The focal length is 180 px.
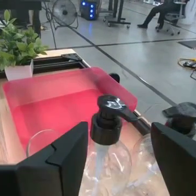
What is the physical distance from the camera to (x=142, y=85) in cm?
231.9

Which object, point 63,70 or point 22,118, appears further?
point 63,70

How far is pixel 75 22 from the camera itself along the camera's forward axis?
444.4 centimetres

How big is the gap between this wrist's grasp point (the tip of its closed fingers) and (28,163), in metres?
0.06

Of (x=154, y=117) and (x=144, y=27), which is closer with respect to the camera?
(x=154, y=117)

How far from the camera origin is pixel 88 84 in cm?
53.3

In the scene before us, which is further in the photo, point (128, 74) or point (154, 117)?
point (128, 74)

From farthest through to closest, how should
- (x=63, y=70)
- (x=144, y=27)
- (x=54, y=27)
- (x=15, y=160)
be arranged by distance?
(x=144, y=27)
(x=54, y=27)
(x=63, y=70)
(x=15, y=160)

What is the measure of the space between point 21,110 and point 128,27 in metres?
4.79

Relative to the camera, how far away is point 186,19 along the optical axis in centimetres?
509.2

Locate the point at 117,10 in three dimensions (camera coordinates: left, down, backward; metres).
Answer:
(-0.536, -2.426, -4.853)

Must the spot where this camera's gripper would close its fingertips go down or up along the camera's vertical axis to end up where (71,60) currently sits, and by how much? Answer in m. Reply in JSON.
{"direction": "up", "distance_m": 0.154}

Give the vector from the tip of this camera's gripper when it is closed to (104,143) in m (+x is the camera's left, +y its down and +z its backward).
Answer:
(0.007, 0.030, -0.082)

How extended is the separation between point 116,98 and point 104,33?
408.4 centimetres

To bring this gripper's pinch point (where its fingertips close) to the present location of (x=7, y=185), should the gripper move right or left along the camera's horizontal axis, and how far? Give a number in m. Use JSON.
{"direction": "left", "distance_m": 0.032}

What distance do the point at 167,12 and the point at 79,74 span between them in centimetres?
486.7

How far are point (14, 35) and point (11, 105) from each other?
0.17 meters

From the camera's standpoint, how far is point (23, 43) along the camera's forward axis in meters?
0.43

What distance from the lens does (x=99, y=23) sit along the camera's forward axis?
4671 mm

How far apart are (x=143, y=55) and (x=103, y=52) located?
0.74m

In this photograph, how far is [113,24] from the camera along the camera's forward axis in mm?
4708

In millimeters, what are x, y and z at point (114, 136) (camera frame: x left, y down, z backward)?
(-18, 42, -191)

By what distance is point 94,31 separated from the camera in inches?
158.91

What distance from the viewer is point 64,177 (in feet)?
0.21

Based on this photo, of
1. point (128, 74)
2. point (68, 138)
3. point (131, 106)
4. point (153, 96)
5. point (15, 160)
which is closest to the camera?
point (68, 138)

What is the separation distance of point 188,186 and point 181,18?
560.1 cm

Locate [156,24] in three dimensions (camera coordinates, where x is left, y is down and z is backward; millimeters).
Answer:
(-1738, -2189, -5181)
